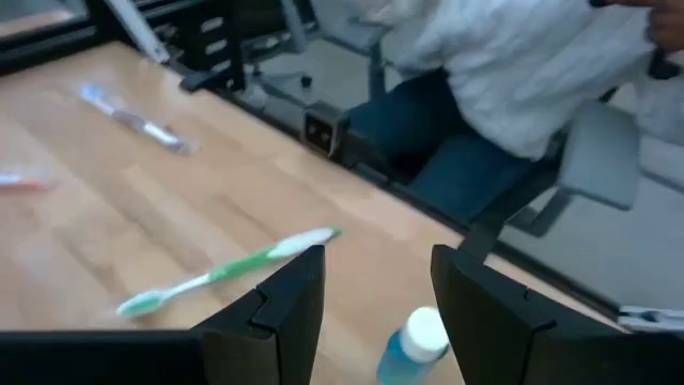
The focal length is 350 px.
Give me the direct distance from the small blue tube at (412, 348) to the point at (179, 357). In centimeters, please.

16.2 cm

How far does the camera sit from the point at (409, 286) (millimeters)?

About 291 mm.

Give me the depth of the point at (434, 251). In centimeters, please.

10.5 cm, roughly.

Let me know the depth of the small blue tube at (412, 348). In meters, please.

About 0.176 m from the camera.

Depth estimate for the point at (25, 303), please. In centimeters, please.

26.1 cm from the camera.

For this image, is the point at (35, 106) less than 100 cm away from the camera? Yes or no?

yes

